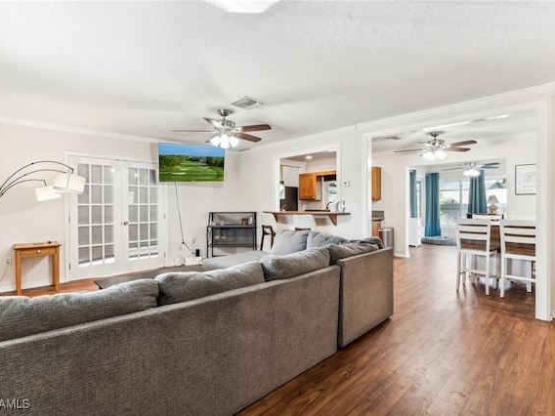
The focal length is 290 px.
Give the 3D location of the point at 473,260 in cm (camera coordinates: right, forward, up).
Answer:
(320, 482, -86)

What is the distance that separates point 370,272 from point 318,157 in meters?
4.95

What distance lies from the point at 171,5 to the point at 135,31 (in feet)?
1.50

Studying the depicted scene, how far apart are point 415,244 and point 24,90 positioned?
8.92m

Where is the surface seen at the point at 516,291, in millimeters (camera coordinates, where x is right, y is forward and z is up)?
(3424, 4227, -1198)

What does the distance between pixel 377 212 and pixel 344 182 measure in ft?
10.3

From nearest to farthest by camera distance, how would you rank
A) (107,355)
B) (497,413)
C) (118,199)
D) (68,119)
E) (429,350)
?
(107,355) < (497,413) < (429,350) < (68,119) < (118,199)

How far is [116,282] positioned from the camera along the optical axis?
310cm

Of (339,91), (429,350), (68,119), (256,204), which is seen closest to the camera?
(429,350)

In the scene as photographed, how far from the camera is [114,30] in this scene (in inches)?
83.0

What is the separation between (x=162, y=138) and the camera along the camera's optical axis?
18.2ft

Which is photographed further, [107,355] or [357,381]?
[357,381]

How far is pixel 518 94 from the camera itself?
3292mm

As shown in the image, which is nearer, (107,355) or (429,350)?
(107,355)

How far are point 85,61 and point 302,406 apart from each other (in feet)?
10.5

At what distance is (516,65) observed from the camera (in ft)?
8.85

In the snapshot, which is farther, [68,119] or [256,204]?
[256,204]

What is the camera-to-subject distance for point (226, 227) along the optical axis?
244 inches

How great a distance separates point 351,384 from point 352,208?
3062 mm

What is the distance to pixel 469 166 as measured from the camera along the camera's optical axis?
8.81 m

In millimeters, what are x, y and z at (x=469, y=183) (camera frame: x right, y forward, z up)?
(6367, 9772, 827)

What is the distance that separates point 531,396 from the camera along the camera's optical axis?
1934 mm

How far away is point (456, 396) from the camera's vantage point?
194 centimetres
